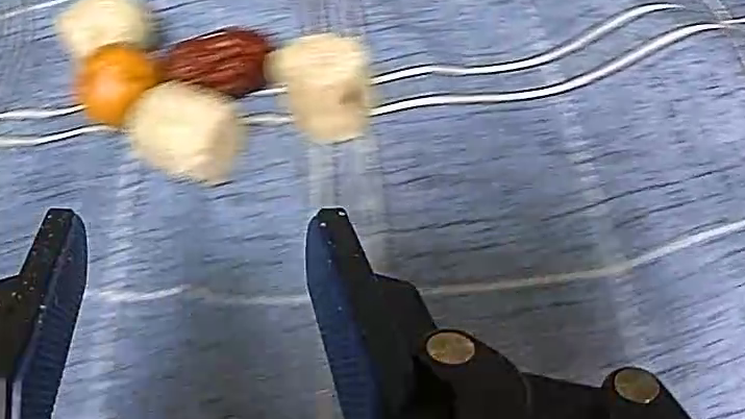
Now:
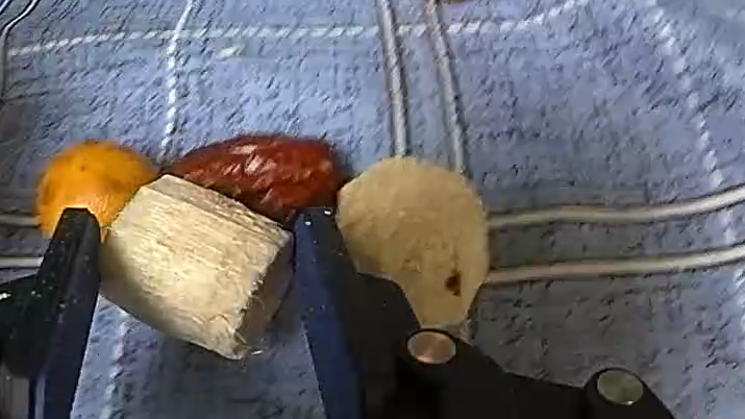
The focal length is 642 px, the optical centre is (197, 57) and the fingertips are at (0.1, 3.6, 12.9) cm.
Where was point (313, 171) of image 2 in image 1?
[257, 47]
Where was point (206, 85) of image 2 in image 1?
[181, 14]
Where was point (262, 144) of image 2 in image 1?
[222, 34]
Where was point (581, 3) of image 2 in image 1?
out of view
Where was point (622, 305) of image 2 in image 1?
[474, 120]
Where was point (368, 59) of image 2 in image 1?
out of view
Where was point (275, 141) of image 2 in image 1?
[231, 32]
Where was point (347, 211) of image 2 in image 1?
[279, 63]
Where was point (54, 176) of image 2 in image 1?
[87, 70]
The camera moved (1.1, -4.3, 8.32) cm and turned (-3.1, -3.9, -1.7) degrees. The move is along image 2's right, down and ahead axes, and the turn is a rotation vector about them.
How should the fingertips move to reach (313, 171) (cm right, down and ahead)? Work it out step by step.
In image 1: (257, 47)
Lens distortion: small
Corrected for the turn = (257, 47) rotated by (3.1, 3.9, 1.7) degrees = (302, 14)
Disparity in y = 14 - 171 = -157 px
Pixels from centre = 14 - 57 = -43 px
Depth = (focal length * move down - pixels from centre * move ahead) / disparity = (642 * (-4.3) - (-43) * 8.32) / (-157) = (-2760.6 - (-357.76)) / (-157) = -2402.84 / (-157) = 15.3 cm
Right of the camera = (x - centre x) * depth / focal length = (313 - 197) * 15.3 / 642 = 2.8 cm
Down from the camera = (y - centre y) * depth / focal length = (171 - 57) * 15.3 / 642 = 2.7 cm
From the fingertips = (right, down, depth) - fingertips = (2.8, 2.7, 15.3) - (0.1, 3.6, 12.9) = (2.7, -0.9, 2.4) cm
Between the fingers? no
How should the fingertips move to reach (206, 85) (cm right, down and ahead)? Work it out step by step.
In image 1: (181, 14)
Lens distortion: small
Corrected for the turn = (181, 14) rotated by (3.1, 3.9, 1.7) degrees = (227, -21)
Disparity in y = -21 - 85 = -106 px
Pixels from centre = -21 - 57 = -78 px
Depth = (focal length * move down - pixels from centre * move ahead) / disparity = (642 * (-4.3) - (-78) * 8.32) / (-106) = (-2760.6 - (-648.96)) / (-106) = -2111.64 / (-106) = 19.9 cm
Right of the camera = (x - centre x) * depth / focal length = (206 - 197) * 19.9 / 642 = 0.3 cm
Down from the camera = (y - centre y) * depth / focal length = (85 - 57) * 19.9 / 642 = 0.9 cm
From the fingertips = (right, down, depth) - fingertips = (0.3, 0.9, 19.9) - (0.1, 3.6, 12.9) = (0.2, -2.7, 7.0) cm
Between the fingers? no
